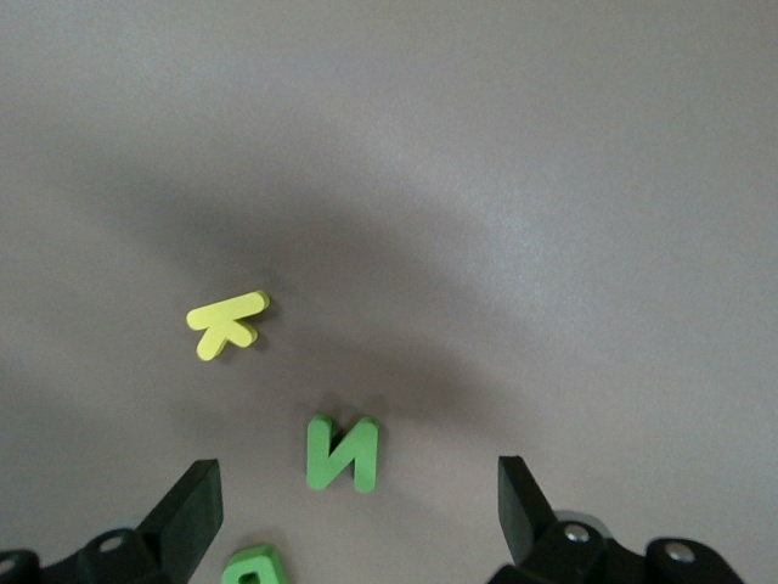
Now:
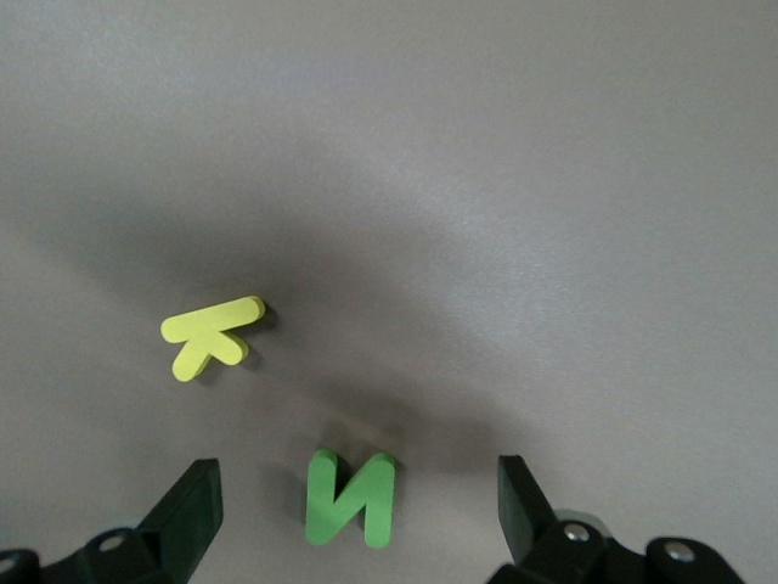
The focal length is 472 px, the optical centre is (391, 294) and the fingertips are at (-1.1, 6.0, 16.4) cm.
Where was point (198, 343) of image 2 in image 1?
[217, 330]
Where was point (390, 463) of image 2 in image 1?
[375, 426]
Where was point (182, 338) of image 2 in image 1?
[204, 326]
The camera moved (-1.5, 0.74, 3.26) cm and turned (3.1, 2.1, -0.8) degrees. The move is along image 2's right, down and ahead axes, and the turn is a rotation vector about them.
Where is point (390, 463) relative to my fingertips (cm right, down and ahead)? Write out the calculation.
In image 1: (375, 426)
Lens distortion: small
Corrected for the turn = (375, 426) rotated by (-3.1, -2.1, 0.8) degrees = (355, 454)
Shift in x = 355 - 390 = -35 px
Pixels from centre = 355 - 391 = -36 px
Depth = (focal length * move right - pixels from centre * move ahead) / shift = (472 * (-1.5) - (-36) * 3.26) / (-35) = (-708 - (-117.36)) / (-35) = -590.64 / (-35) = 16.9 cm
Right of the camera = (x - centre x) * depth / focal length = (390 - 391) * 16.9 / 472 = 0.0 cm
Down from the camera = (y - centre y) * depth / focal length = (463 - 294) * 16.9 / 472 = 6.1 cm
Offset = (right, down, depth) - fingertips = (0.0, 6.1, 16.9) - (-1.1, 6.0, 16.4) = (1.1, 0.1, 0.5) cm
Is that point where the fingertips would close? yes
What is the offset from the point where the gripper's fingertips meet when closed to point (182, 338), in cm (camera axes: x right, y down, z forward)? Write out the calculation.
In image 1: (204, 326)
Lens distortion: small, but there's too little parallax to triangulate reliably
Depth by eye: about 15.5 cm
Right of the camera = (x - centre x) * depth / focal length = (182 - 391) * 15.5 / 472 = -6.9 cm
Down from the camera = (y - centre y) * depth / focal length = (338 - 294) * 15.5 / 472 = 1.4 cm
Offset = (right, down, depth) - fingertips = (-6.9, 1.4, 15.5) - (-1.1, 6.0, 16.4) = (-5.8, -4.6, -0.9) cm
Is that point where the fingertips would close? no
